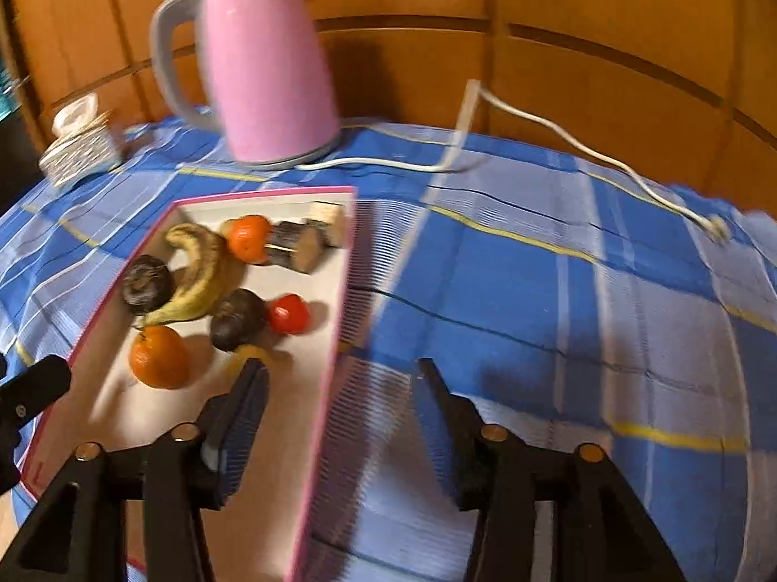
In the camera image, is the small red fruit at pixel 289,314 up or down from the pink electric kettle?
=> down
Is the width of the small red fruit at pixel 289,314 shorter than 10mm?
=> no
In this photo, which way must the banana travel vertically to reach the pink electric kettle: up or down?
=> up
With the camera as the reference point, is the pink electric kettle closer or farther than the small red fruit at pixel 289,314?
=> farther
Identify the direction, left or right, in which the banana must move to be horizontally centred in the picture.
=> right
